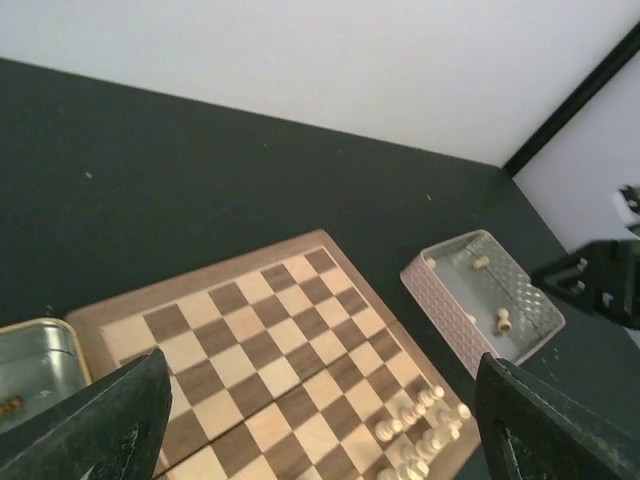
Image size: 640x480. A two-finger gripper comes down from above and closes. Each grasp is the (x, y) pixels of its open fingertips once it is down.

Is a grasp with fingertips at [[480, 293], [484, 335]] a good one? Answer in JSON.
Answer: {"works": false, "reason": "misses"}

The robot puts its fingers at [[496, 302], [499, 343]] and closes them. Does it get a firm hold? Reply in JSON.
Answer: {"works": true}

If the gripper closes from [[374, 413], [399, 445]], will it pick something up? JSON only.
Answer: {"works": true}

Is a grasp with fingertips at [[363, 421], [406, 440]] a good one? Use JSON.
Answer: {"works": true}

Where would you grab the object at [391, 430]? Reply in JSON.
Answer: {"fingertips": [[369, 425], [400, 434]]}

